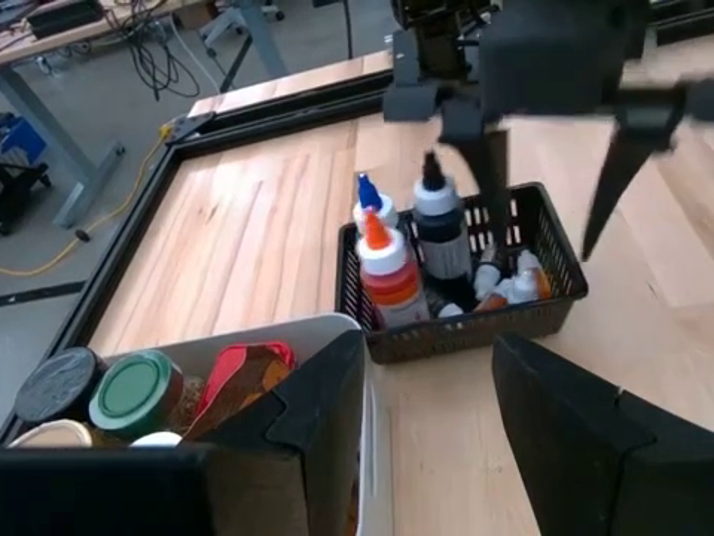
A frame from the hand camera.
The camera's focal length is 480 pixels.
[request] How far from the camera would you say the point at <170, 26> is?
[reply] About 366.6 centimetres from the camera.
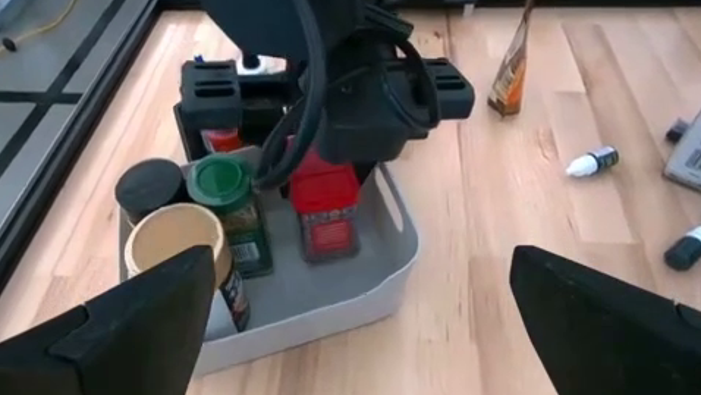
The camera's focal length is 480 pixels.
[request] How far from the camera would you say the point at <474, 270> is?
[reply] About 38.4 centimetres from the camera.
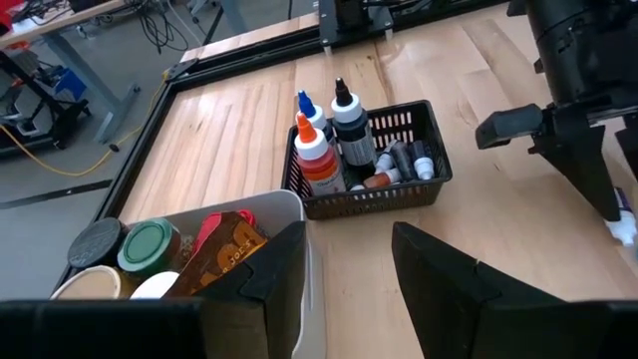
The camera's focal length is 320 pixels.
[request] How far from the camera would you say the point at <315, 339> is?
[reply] About 24.1 centimetres from the camera.
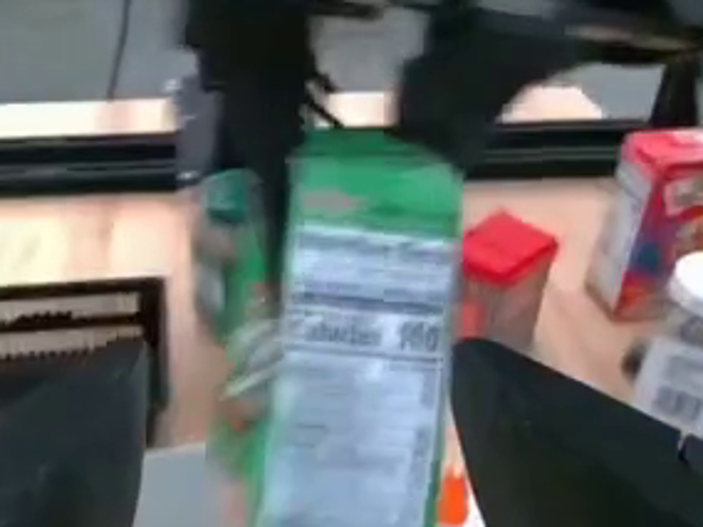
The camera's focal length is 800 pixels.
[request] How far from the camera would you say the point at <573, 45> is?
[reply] About 18.8 centimetres from the camera.
